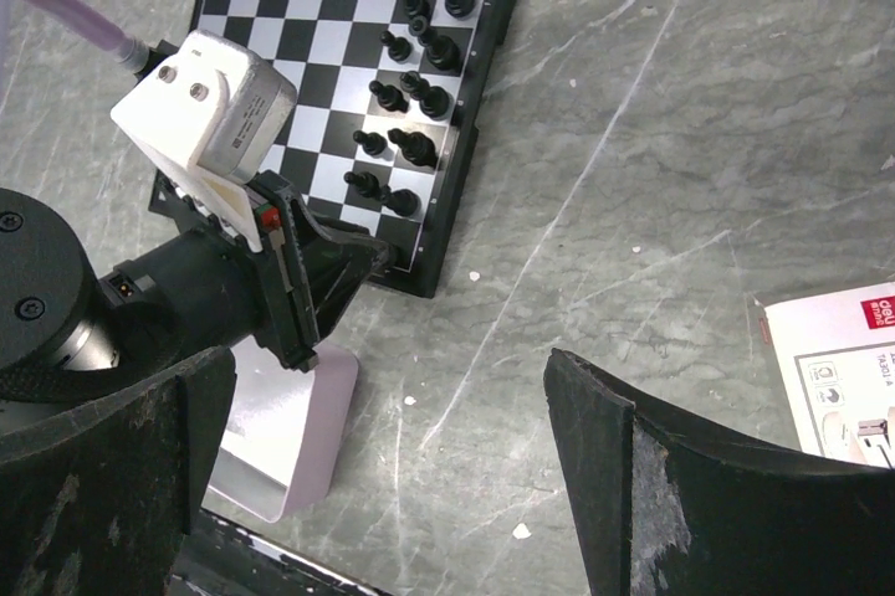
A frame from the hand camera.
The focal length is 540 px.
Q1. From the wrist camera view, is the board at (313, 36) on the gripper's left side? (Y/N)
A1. Y

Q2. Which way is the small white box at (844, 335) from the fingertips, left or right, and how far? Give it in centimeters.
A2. That's 19.4 centimeters to the right.

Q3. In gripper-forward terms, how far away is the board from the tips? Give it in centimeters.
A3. Around 31.9 centimeters forward.

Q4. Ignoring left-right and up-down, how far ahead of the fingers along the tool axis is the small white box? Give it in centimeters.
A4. 5.5 centimeters from the fingertips.

